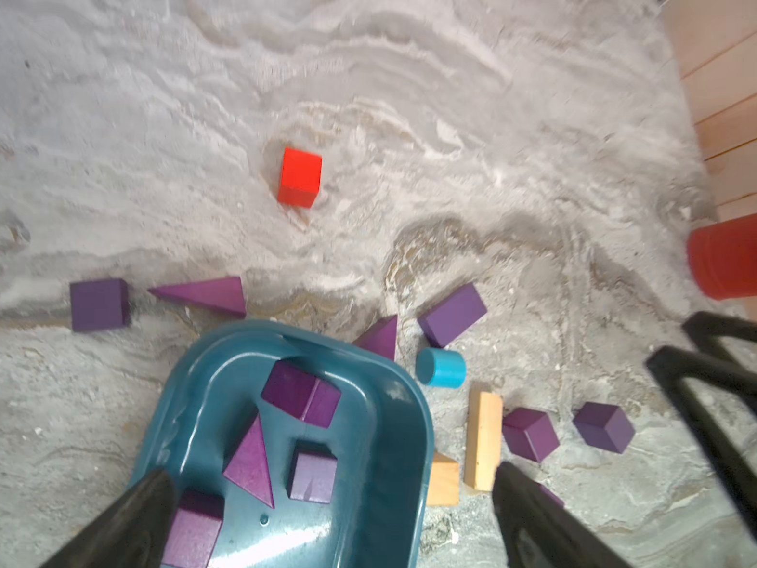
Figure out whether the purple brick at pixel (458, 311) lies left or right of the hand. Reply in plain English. Horizontally, the purple brick at pixel (458, 311) is offset from the gripper to the right.
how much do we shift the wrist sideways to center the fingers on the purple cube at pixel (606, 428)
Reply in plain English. With respect to the gripper tips, the lateral displacement of the purple cube at pixel (606, 428) is 24.7 cm right.
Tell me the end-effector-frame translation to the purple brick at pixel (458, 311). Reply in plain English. In the end effector's own frame, reaching the purple brick at pixel (458, 311) takes a move of 10.9 cm right, 5.2 cm down and 18.3 cm forward.
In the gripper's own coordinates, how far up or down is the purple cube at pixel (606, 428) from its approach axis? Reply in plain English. The TCP, moving up or down in gripper coordinates to center on the purple cube at pixel (606, 428), needs to go 14.4 cm down.
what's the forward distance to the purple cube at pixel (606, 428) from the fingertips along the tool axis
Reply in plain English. The purple cube at pixel (606, 428) lies ahead of the gripper tips, along the gripper axis, by 14.7 cm.
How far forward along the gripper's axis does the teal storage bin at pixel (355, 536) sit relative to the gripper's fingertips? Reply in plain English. The approach-axis offset between the TCP and the teal storage bin at pixel (355, 536) is 7.5 cm.
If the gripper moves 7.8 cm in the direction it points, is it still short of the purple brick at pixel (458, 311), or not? Yes.
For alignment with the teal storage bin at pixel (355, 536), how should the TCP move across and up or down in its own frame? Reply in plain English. To line the gripper up with the teal storage bin at pixel (355, 536) in its own frame, it should move 1.7 cm right and 16.8 cm down.
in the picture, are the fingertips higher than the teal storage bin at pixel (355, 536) Yes.
